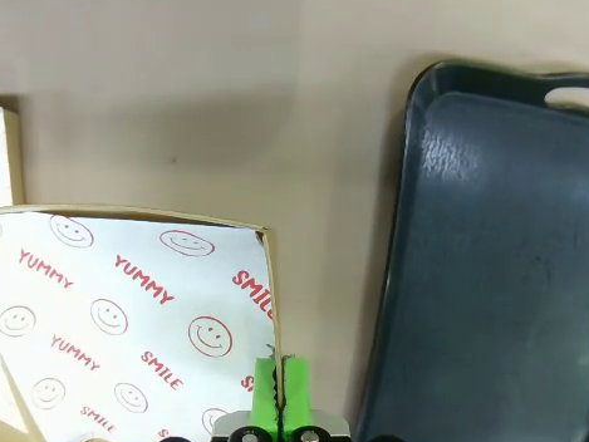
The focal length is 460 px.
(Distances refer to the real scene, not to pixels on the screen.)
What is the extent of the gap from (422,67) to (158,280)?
221mm

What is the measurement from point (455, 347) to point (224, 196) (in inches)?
8.36

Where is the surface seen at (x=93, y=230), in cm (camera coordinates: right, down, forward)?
(-6.1, 0.2, 12.9)

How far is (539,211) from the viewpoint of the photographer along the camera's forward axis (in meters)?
0.302

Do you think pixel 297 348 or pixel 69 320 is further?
pixel 297 348

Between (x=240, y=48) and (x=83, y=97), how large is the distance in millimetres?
113

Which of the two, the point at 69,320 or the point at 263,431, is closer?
the point at 263,431

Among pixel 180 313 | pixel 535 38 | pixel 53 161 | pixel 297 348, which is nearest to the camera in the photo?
pixel 180 313

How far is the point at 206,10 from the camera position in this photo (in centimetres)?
26.6

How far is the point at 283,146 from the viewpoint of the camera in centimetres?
29.1

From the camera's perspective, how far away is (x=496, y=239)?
1.013ft

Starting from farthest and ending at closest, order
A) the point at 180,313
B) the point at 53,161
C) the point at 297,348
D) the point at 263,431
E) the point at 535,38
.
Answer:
the point at 297,348
the point at 53,161
the point at 535,38
the point at 180,313
the point at 263,431

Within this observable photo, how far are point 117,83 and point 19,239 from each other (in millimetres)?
182

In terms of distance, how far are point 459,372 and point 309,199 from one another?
0.191 metres

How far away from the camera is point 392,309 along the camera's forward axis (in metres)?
0.323

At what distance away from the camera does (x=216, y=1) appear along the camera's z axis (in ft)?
0.865

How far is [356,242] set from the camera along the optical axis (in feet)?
1.017

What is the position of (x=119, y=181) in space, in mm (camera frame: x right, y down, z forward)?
(-121, -29, 302)

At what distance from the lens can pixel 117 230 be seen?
12.9 cm

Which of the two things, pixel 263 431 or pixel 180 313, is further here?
pixel 180 313

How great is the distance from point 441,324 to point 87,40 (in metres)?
0.328

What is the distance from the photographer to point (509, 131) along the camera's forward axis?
286 millimetres

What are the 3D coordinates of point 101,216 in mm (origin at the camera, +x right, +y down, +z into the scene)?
(-58, -2, 128)
